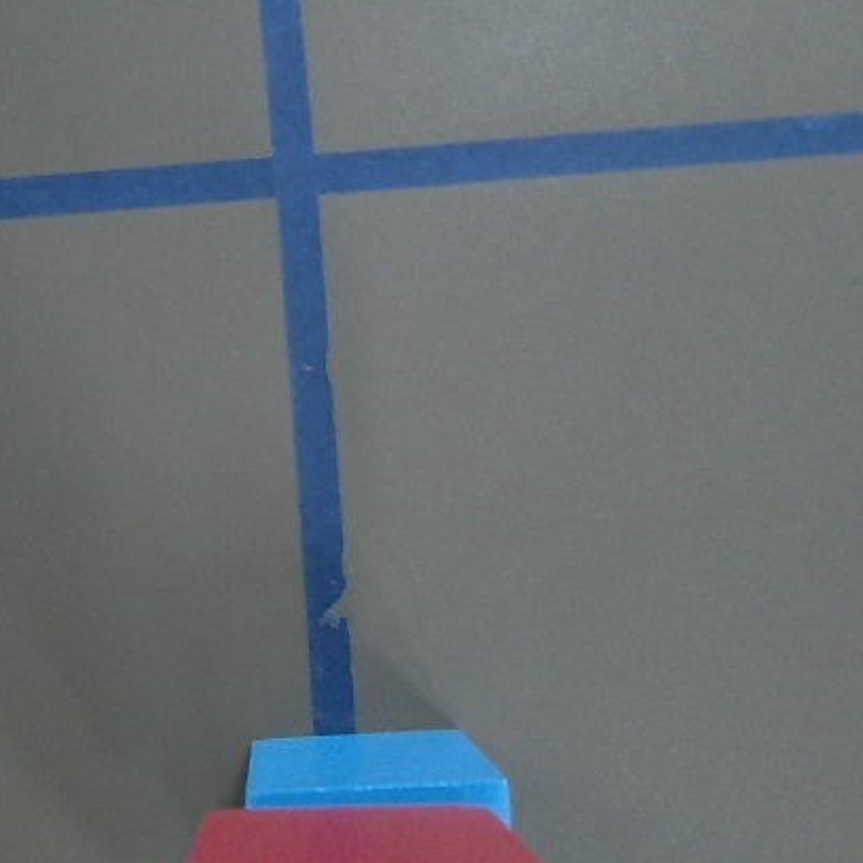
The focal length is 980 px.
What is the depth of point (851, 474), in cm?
22.8
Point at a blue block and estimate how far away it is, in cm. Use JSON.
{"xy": [390, 781], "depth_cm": 18.2}
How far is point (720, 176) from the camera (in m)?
0.232
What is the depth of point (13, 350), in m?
0.231
